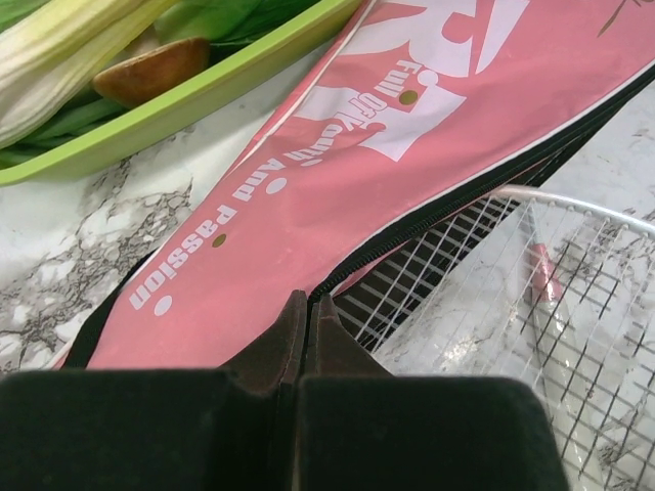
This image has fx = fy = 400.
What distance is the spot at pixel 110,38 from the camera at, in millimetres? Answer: 221 mm.
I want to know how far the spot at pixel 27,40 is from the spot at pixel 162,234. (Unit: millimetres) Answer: 148 mm.
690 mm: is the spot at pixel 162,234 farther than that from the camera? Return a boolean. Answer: False
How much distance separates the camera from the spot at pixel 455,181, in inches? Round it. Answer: 7 in.
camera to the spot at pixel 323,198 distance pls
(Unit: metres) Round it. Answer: 0.20 m.
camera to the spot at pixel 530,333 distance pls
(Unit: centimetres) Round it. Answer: 32 cm.
